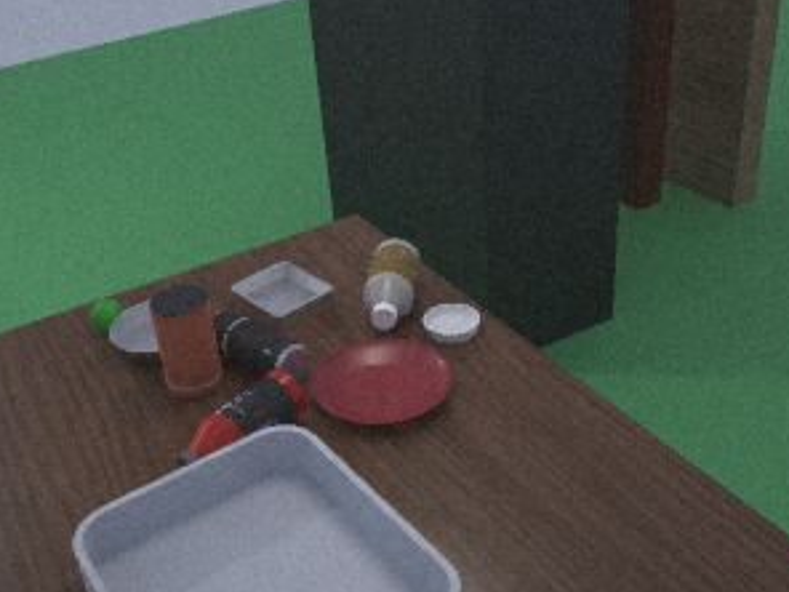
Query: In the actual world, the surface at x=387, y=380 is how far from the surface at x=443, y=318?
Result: About 13.7 centimetres.
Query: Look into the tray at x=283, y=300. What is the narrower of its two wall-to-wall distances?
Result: About 8.5 centimetres.
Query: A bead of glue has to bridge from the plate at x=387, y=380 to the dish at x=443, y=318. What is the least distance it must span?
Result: About 2.8 centimetres.
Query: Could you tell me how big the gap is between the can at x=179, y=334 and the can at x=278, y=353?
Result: About 1.1 centimetres.
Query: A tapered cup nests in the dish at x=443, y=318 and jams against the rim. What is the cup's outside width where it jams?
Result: About 6.4 centimetres.
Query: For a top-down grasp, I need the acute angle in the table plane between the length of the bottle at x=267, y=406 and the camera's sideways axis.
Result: About 52 degrees.
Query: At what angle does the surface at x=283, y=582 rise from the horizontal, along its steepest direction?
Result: About 0 degrees.
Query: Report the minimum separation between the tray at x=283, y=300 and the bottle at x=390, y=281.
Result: About 4.5 centimetres.
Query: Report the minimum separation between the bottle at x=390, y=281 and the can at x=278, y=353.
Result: About 9.5 centimetres.
